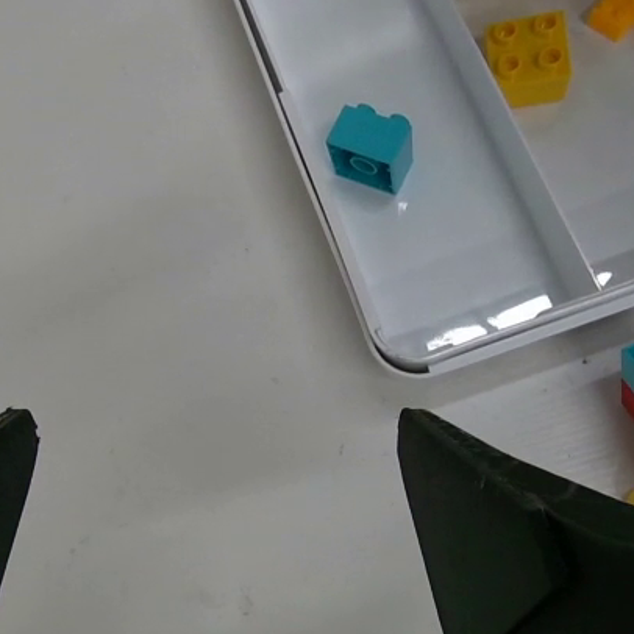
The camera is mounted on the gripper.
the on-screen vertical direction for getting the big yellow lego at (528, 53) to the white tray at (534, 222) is down
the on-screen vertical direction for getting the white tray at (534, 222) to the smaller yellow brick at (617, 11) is up
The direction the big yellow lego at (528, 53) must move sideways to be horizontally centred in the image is left.
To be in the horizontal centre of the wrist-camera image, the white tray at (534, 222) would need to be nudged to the left.
